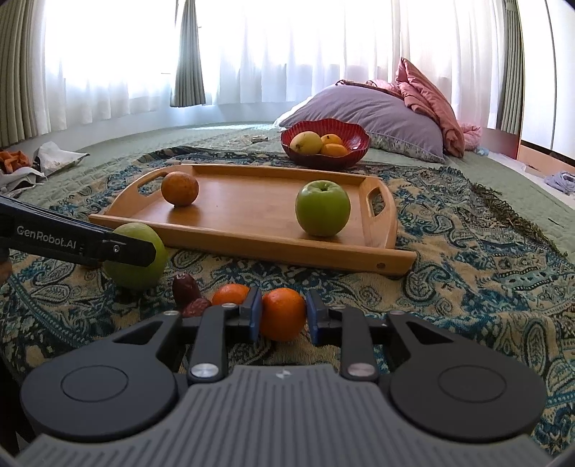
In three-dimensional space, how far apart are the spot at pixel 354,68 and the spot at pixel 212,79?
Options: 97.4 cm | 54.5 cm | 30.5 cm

97.4 cm

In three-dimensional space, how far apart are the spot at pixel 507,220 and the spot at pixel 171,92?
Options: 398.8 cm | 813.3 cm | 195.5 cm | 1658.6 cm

195.5 cm

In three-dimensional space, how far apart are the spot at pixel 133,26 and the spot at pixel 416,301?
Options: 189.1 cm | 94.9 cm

189.1 cm

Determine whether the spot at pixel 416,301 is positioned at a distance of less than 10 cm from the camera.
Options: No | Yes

No

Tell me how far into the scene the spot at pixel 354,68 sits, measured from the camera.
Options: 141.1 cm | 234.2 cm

141.1 cm

